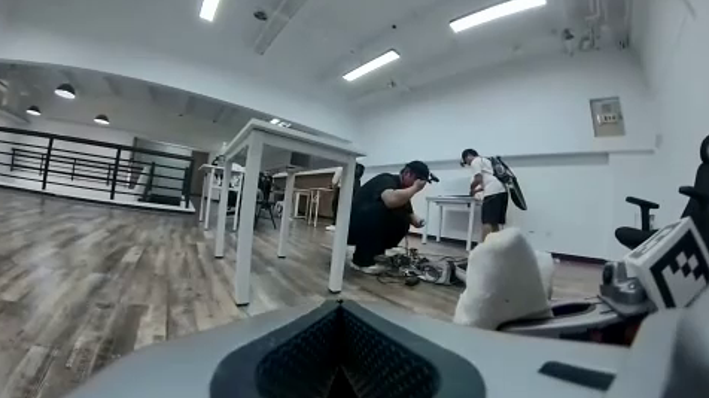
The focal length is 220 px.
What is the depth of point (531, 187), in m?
2.731
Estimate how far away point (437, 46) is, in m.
3.284
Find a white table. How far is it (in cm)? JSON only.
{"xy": [252, 210], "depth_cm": 86.3}
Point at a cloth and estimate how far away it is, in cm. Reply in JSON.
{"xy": [499, 280], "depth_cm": 14.8}
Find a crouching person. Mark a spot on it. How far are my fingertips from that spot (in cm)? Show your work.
Where the fingertips would meet: pixel (352, 297), depth: about 11.0 cm
Crouching person: pixel (386, 219), depth: about 155.6 cm
Forward = object depth - fingertip depth = 155.6 - 11.0 = 144.6 cm
Right of the fingertips: about 33.9 cm
Down from the fingertips: about 13.0 cm
Total distance = sqrt(forward^2 + right^2 + down^2) = sqrt(144.6^2 + 33.9^2 + 13.0^2) = 149.1 cm
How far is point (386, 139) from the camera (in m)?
4.960
